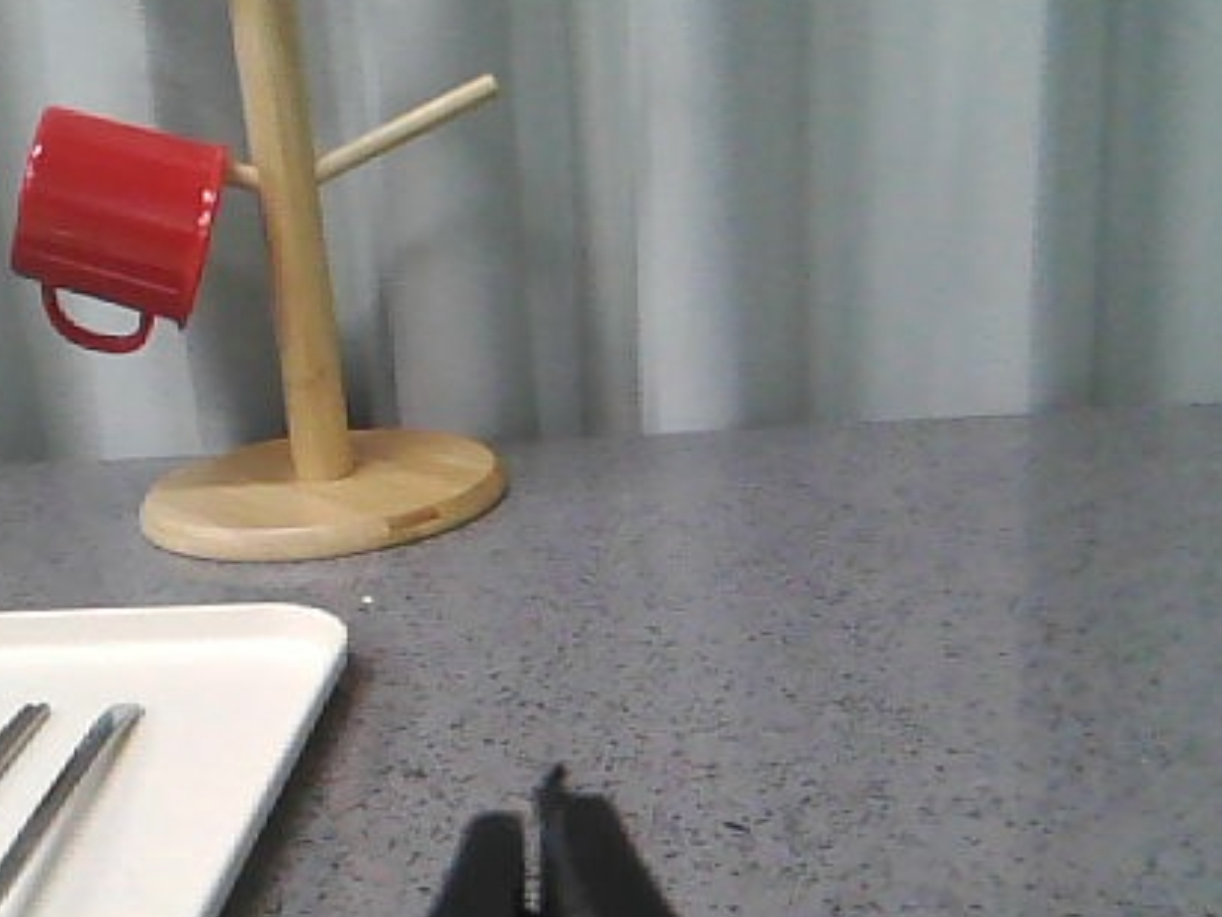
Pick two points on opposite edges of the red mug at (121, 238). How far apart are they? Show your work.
Real size ≈ 6.6 cm
Edge pixels: (20, 213), (207, 260)
Size in the image = sqrt((207 - 20)^2 + (260 - 213)^2) = 193 px
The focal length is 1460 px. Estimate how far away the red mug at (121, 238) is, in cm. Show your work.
Depth = focal length * real size / size in the image = 1460 * 6.6 / 193 = 49.9 cm
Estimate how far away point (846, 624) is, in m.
0.450
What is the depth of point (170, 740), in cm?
40.5
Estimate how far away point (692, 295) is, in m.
0.661
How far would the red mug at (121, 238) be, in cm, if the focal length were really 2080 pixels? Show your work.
Depth = focal length * real size / size in the image = 2080 * 6.6 / 193 = 71.1 cm
